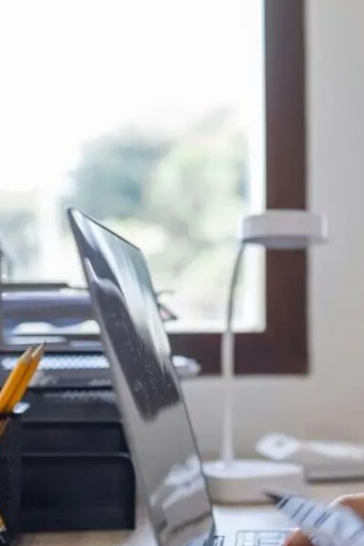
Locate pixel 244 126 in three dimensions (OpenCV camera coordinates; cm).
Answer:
(11, -25, 186)

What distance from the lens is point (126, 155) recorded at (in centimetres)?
184

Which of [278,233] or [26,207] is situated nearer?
[278,233]

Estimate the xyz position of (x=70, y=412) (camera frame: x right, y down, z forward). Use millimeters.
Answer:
(-116, 145, 1143)

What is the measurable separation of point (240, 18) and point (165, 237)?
40 cm

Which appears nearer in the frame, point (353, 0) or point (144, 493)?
point (144, 493)

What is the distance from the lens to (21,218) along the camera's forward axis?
1.84 m

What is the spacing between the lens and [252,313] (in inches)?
70.8

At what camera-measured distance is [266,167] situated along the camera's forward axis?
1732mm

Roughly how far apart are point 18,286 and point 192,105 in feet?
1.81

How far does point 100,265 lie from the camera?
74 cm

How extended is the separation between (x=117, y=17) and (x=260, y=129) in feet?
1.05

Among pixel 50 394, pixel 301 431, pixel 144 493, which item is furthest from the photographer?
pixel 301 431

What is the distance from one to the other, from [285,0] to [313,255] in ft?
1.35

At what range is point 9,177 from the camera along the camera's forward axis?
72.8 inches

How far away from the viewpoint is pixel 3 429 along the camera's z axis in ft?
3.21

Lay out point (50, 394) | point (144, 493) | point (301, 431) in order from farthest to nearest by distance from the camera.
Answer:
point (301, 431), point (50, 394), point (144, 493)

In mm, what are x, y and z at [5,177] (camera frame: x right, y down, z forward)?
(-292, -157, 1849)

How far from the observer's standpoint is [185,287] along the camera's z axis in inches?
71.2

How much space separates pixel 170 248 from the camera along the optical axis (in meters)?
1.83

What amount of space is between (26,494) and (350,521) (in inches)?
22.9

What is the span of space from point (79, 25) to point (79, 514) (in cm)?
104

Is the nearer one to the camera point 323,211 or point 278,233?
point 278,233
